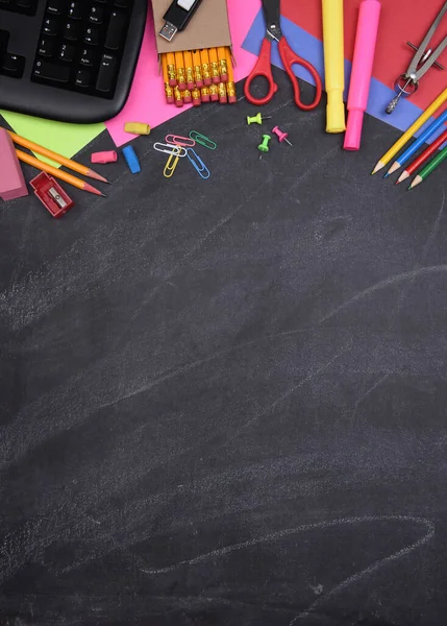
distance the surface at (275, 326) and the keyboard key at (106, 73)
289 mm
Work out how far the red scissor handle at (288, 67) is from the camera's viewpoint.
919 mm
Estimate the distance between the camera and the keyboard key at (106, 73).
888 mm
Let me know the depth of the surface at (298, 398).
915 mm
